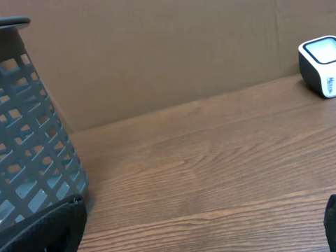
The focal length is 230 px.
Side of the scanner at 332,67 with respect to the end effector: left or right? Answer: right
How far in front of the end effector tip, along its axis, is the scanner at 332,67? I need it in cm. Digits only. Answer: 36.9
